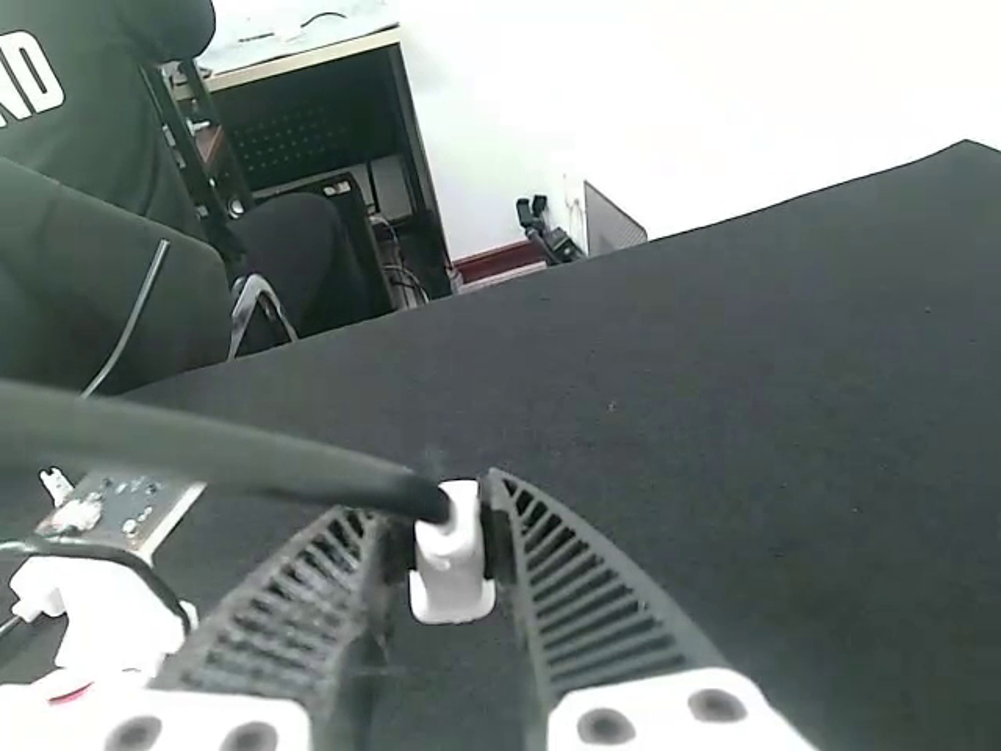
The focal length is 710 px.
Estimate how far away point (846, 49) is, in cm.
64.2
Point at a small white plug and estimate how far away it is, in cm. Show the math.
Pixel: (454, 564)
Edge pixels: (415, 551), (484, 551)
Apparent span = 484 − 415 = 69 px
Real span ≈ 1.1 cm
Distance from the camera = focal length × real span ÷ apparent span = 710 × 1.1 ÷ 69 = 11.3 cm
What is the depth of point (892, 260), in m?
0.399
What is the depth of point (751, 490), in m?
0.305
